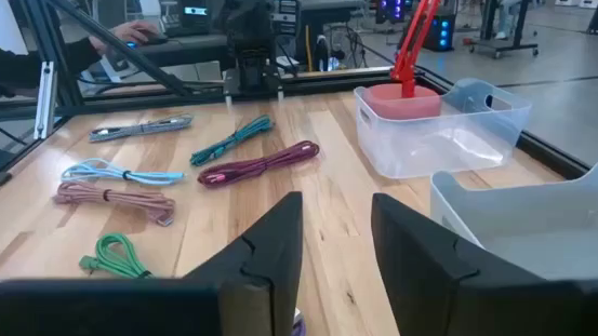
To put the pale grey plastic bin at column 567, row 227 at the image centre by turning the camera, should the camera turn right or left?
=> right
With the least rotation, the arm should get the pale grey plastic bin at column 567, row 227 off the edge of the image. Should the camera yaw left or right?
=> left
